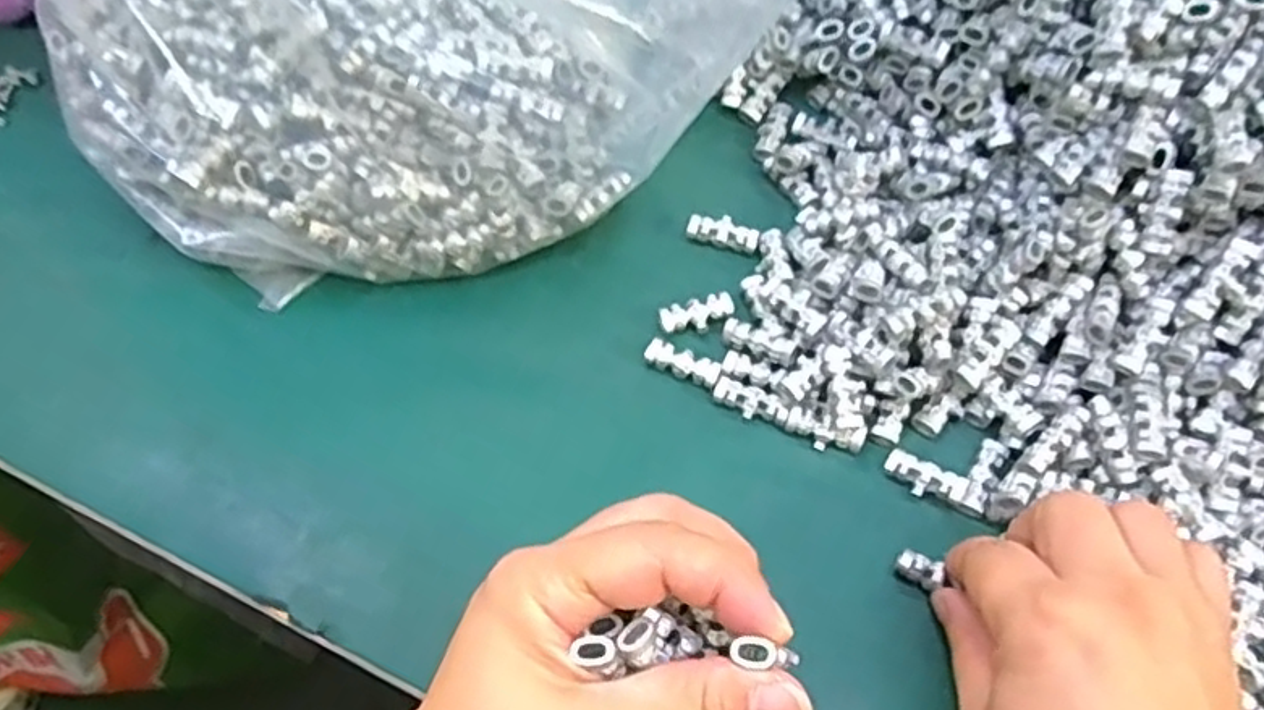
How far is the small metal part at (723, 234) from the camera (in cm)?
38.5
